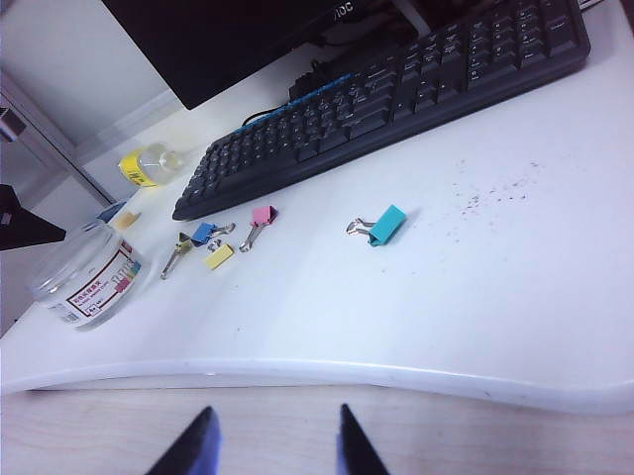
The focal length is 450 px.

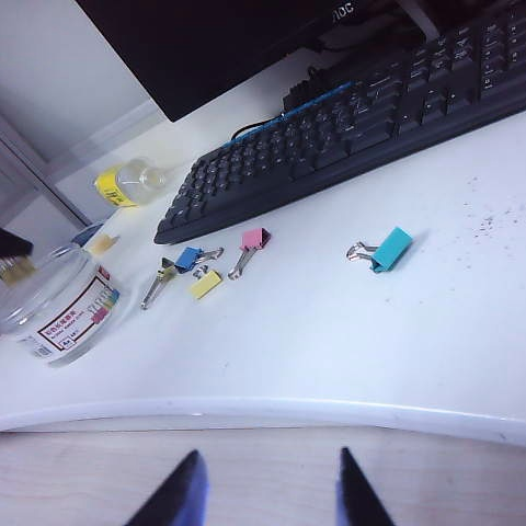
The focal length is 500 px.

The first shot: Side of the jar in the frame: left.
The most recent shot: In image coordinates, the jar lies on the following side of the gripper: left.
